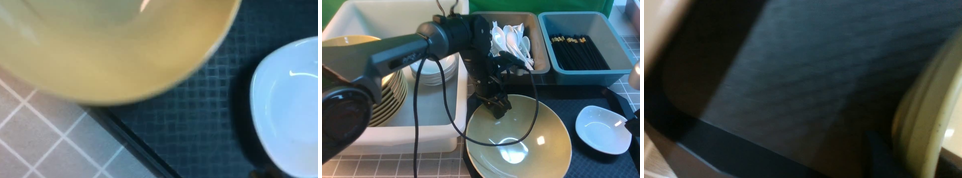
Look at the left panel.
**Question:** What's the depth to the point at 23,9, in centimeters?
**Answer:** ~32.3 cm

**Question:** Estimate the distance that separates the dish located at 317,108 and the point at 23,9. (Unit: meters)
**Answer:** ~0.296 m

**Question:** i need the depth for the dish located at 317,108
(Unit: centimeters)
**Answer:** ~36.9 cm

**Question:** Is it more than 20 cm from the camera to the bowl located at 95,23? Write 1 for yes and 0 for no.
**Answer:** 1

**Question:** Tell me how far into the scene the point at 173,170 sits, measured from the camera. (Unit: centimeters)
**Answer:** ~35.1 cm

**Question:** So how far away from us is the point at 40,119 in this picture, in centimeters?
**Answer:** ~34.5 cm

